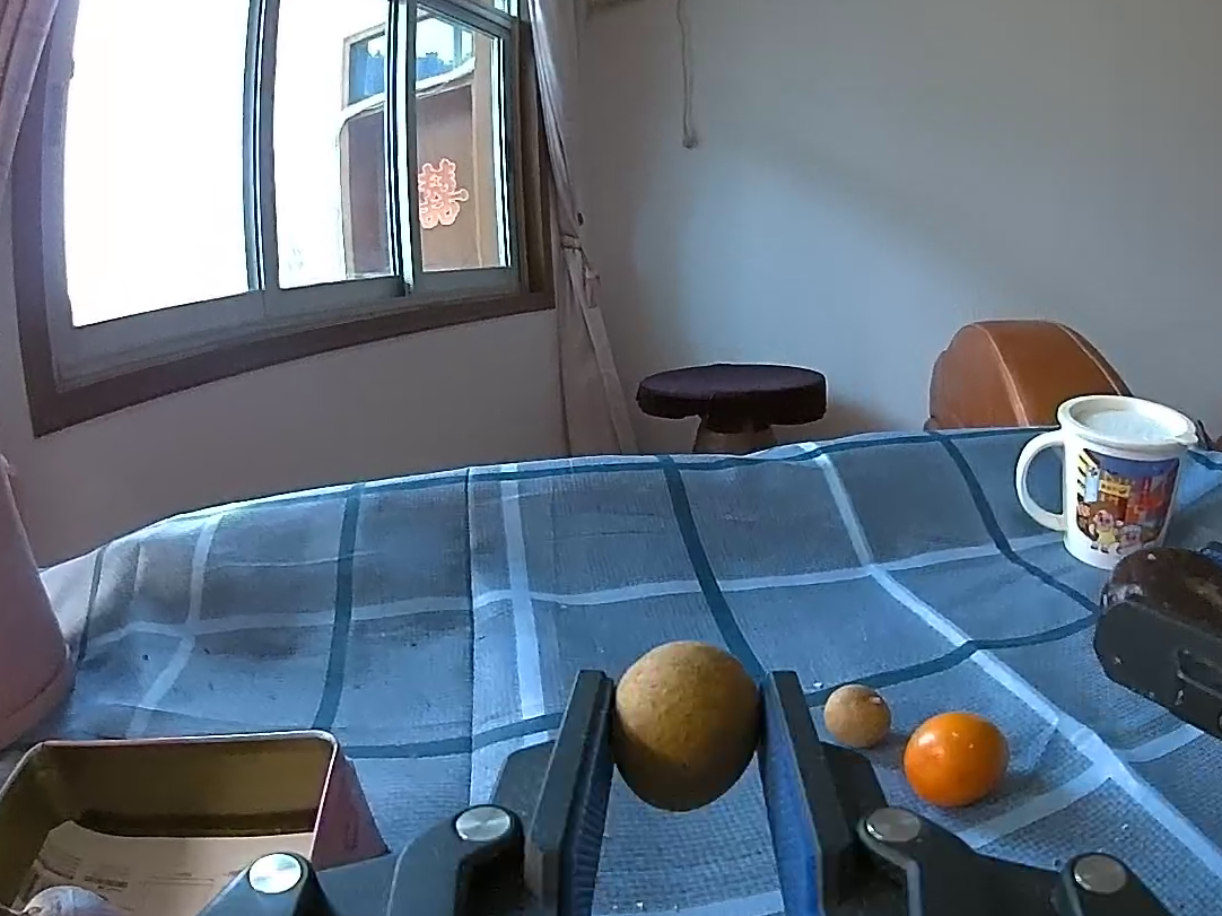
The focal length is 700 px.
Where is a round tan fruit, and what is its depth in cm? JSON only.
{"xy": [687, 739], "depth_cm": 10.3}
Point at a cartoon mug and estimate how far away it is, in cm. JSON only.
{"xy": [1117, 491], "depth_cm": 36.9}
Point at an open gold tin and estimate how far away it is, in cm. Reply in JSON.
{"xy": [106, 769], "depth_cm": 18.5}
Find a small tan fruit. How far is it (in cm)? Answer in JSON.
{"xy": [855, 713], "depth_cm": 25.6}
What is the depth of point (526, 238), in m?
2.266
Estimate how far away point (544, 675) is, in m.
0.305
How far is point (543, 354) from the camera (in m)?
2.383
